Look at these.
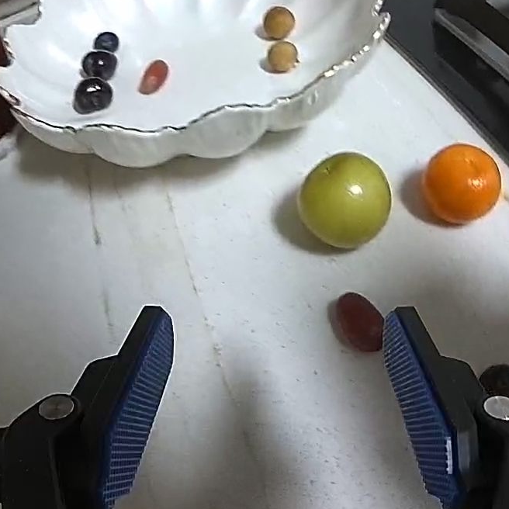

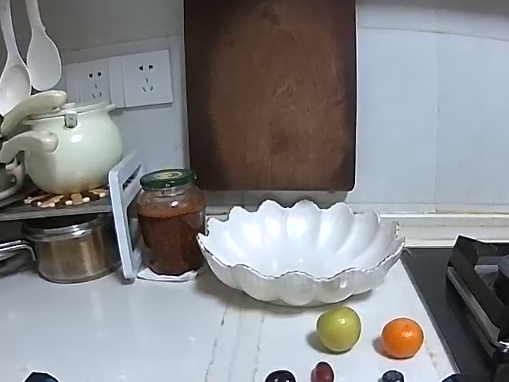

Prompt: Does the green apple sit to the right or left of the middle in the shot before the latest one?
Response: right

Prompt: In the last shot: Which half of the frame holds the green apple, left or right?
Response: right

